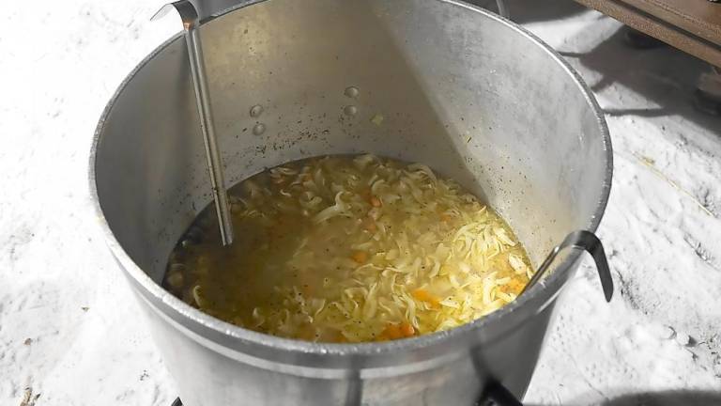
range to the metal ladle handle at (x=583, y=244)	85.5 centimeters
